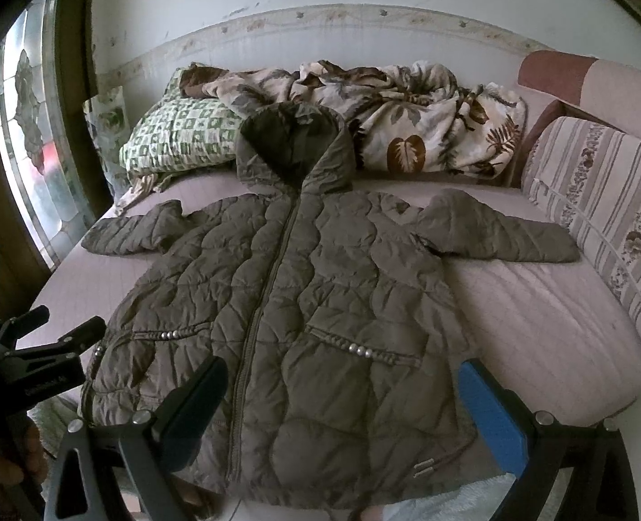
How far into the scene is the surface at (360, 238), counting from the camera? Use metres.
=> Depth: 0.436 metres.
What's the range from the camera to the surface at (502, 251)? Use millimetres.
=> Estimated at 416 millimetres.
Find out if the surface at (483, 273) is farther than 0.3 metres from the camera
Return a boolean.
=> True
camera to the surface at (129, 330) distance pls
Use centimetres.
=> Estimated at 28.7 centimetres.
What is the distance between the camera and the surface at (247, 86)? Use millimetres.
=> Looks like 643 millimetres.
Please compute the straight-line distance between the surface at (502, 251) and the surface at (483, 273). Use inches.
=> 3.3 inches or so.
